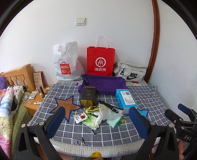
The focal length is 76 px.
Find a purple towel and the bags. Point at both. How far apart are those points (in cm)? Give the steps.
Purple towel: pixel (104, 85), depth ≈ 60.2 cm
Bags: pixel (100, 61), depth ≈ 59.9 cm
Difference in the image plane ≈ 19.5 cm
Depth difference = 60.2 − 59.9 = 0.3 cm
Total distance = √(difference in the image plane² + depth difference²) = √(19.5² + 0.3²) = 19.5 cm
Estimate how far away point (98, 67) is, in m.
0.630
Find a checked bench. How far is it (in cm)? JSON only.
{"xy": [147, 98], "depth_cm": 48.6}
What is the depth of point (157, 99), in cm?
47.6
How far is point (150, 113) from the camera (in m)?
0.367
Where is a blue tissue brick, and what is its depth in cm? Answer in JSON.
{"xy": [125, 98], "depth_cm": 40.6}
